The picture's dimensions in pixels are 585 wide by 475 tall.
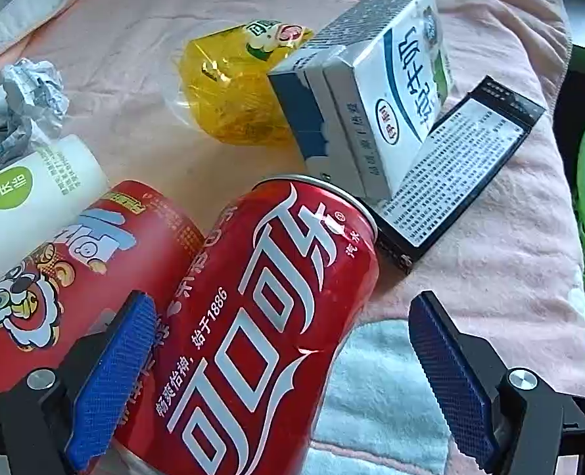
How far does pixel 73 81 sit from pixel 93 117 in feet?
0.190

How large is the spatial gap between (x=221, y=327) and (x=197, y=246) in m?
0.049

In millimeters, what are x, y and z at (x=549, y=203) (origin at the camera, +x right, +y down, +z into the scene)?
(141, -15, 190)

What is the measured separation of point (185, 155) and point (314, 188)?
0.116 m

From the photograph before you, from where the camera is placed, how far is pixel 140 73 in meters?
0.261

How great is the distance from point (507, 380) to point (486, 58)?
0.253 metres

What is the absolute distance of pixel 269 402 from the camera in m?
0.102

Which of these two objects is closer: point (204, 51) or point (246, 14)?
point (204, 51)

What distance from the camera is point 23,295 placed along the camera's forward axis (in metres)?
0.110

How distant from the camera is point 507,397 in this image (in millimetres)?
71

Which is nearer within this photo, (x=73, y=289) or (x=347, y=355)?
(x=73, y=289)

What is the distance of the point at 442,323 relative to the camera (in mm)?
98

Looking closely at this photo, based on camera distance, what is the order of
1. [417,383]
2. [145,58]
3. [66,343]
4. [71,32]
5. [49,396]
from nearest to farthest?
[49,396], [66,343], [417,383], [145,58], [71,32]

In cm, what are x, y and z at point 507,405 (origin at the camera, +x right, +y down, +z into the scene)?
(4.4, 3.6, 7.0)

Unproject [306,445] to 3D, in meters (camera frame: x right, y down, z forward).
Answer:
(0.005, 0.063, 0.111)

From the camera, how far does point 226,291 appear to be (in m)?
0.116

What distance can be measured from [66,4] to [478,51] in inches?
15.41

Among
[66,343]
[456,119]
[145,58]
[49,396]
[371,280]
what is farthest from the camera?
[145,58]

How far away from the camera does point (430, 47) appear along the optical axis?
180mm

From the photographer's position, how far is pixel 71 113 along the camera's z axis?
0.248 metres

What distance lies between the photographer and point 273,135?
7.07 inches

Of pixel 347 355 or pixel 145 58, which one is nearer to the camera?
pixel 347 355

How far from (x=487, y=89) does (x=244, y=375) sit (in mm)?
200
